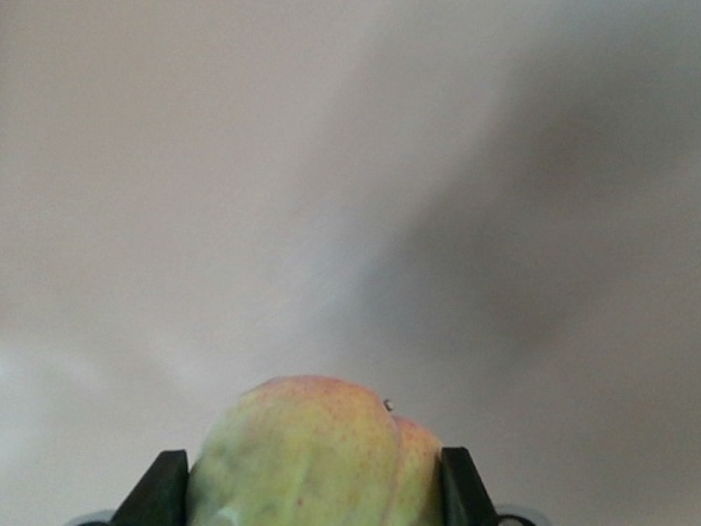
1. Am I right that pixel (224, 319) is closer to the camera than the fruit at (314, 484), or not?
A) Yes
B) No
B)
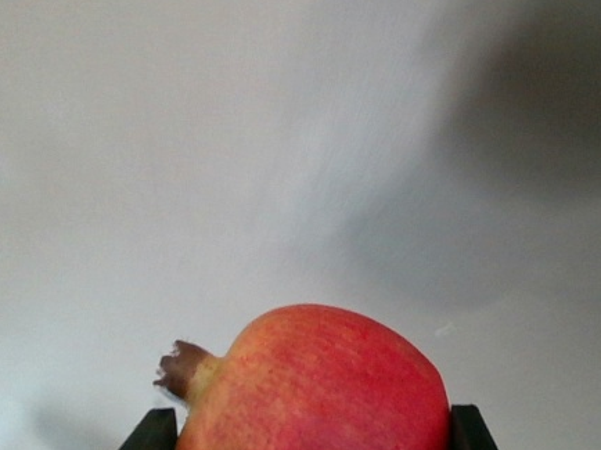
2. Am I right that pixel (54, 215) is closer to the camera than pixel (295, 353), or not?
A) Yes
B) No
B)
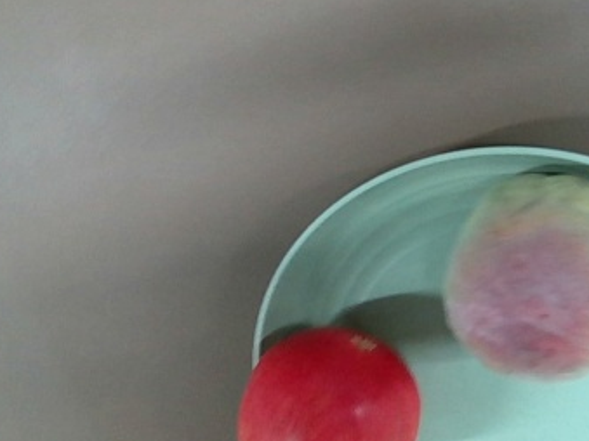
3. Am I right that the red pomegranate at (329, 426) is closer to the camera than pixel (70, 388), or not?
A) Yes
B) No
A)
